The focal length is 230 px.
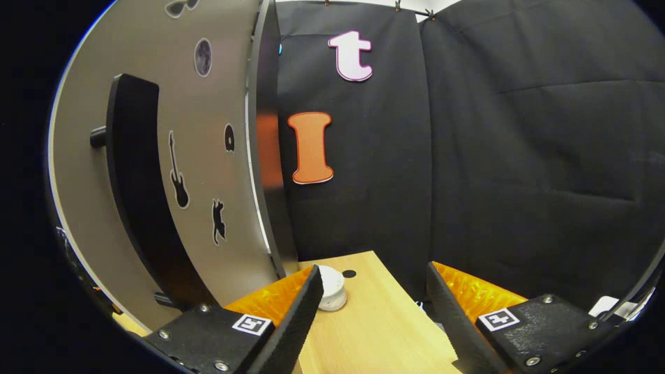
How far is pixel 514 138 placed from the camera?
0.263 m

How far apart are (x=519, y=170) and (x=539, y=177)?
4.0 centimetres

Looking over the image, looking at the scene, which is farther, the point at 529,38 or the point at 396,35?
the point at 396,35

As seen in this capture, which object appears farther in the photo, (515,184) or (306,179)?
(306,179)

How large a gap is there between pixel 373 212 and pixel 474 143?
0.833ft

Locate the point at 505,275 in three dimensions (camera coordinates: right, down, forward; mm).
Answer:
(308, 202, 297)

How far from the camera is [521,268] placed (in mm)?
262

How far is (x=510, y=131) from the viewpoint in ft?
0.873

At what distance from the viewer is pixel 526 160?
0.247 meters

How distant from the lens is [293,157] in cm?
39.8

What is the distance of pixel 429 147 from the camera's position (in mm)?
442

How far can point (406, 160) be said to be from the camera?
0.439 meters

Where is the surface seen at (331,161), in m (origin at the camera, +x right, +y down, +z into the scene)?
(-0.002, -0.054, 0.413)

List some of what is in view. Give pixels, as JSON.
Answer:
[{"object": "cabinet door", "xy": [201, 175]}]

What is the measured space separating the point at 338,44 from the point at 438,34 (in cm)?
24.9

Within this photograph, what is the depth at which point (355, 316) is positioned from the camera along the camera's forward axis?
10.46 inches

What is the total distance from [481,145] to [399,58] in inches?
10.62

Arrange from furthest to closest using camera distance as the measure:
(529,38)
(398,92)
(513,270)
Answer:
1. (398,92)
2. (513,270)
3. (529,38)
